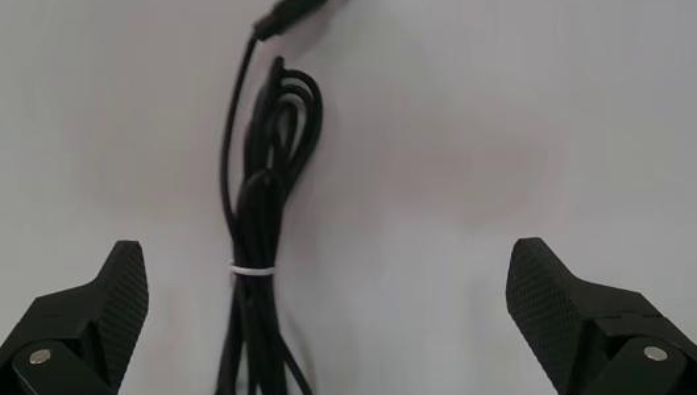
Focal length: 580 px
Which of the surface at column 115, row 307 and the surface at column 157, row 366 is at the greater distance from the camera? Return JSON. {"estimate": "surface at column 157, row 366"}
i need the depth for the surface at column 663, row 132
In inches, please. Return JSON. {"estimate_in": 7.3}
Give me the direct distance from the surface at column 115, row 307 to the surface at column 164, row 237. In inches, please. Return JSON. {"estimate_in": 2.6}
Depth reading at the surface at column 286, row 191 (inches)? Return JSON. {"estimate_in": 7.2}
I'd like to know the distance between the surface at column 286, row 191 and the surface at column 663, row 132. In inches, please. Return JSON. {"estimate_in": 4.6}
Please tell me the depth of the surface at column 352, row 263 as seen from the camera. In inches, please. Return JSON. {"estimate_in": 7.5}
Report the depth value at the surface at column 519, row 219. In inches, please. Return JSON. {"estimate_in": 7.4}
